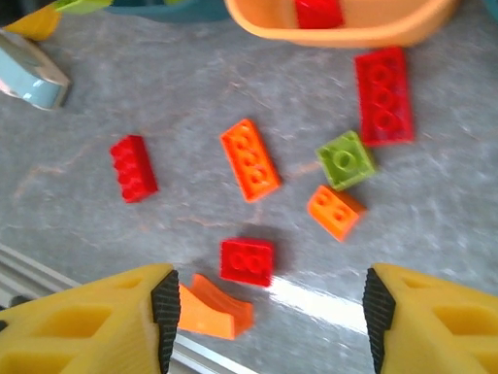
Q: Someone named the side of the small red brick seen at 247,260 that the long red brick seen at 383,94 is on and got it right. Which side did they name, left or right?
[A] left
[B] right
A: B
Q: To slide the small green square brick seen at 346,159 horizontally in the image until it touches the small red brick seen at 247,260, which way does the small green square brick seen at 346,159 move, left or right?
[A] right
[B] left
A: B
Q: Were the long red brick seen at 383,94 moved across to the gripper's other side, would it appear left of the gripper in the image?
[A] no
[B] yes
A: B
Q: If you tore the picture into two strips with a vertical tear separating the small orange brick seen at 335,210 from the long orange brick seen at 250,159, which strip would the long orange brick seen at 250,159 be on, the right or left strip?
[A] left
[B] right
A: A
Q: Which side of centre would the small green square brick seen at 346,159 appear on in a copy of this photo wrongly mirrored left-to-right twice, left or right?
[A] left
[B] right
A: B
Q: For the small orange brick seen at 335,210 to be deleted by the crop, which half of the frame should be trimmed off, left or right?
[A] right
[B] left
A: A
